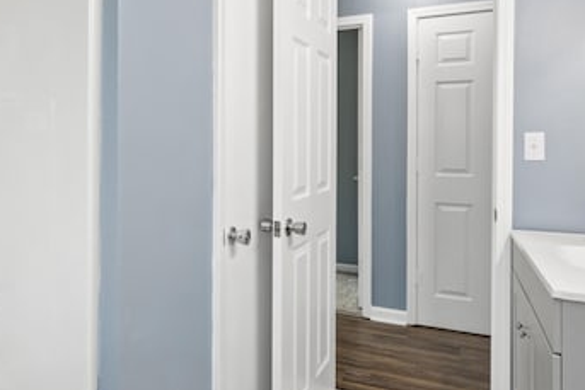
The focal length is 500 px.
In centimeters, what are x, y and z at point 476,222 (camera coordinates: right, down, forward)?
(115, 16, 347)

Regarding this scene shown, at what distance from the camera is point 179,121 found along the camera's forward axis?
1362 mm

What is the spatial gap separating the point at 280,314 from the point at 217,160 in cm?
62

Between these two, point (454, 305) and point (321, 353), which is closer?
point (321, 353)

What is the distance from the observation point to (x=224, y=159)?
1.59 meters

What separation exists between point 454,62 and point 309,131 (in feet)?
5.67

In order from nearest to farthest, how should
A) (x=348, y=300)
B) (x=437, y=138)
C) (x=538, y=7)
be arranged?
(x=538, y=7), (x=437, y=138), (x=348, y=300)

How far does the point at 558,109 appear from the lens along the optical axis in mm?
2297

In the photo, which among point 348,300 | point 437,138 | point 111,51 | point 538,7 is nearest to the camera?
point 111,51

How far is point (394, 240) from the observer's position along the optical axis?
367 centimetres

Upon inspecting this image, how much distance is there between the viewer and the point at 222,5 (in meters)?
1.54

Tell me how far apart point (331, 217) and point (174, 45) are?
134 centimetres

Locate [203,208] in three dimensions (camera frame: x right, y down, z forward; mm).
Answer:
(-276, 39, 1522)

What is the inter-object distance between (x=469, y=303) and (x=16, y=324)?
9.71 feet

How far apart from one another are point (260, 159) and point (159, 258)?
0.71m

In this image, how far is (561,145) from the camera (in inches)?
90.9

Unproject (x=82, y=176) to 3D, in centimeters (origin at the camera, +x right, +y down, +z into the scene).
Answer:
(-49, -4, 111)

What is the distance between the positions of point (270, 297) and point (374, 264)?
1.78 metres

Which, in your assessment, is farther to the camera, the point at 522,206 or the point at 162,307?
the point at 522,206

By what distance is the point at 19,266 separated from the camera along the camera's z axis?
1.19 metres

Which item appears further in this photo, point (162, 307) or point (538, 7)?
point (538, 7)

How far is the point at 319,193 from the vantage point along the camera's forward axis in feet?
7.31

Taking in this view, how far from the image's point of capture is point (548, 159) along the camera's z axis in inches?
91.7
